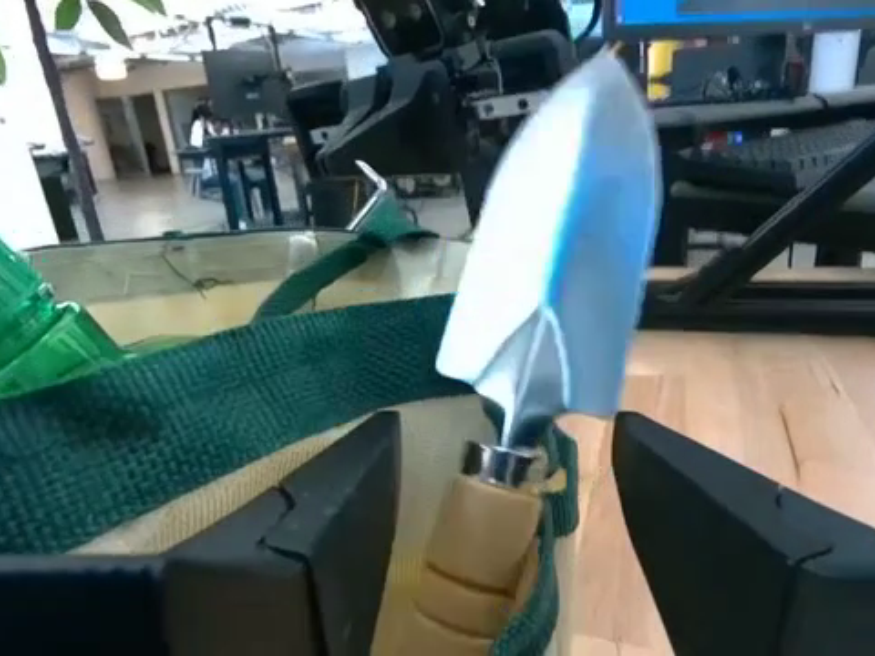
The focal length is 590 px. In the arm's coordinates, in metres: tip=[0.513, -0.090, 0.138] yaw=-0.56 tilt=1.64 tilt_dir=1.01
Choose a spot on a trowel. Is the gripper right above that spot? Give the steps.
Trowel: pixel (556, 274)
Going straight down, the gripper lands at: (510, 436)
Offset right in the image: about 0.007 m
Offset up in the image: about -0.005 m, after correcting for the viewing angle (in raw pixels, the point is above the landing spot)
Image right, in the arm's axes = (cos(yaw), sin(yaw)) = (cos(-0.56), sin(-0.56)) = (0.847, -0.531)
Image up, in the arm's axes = (-sin(yaw), cos(yaw)) = (0.531, 0.847)
Move = offset right * image right + offset up * image up = 0.007 * (0.847, -0.531) + (-0.005) * (0.531, 0.847) = (0.003, -0.008) m
New position = tip + move = (0.513, -0.090) + (0.003, -0.008) = (0.516, -0.098) m
Distance to move = sqrt(0.003^2 + (-0.008)^2) = 0.009 m
Lined up (within 0.02 m)? 0.009 < 0.02, so yes
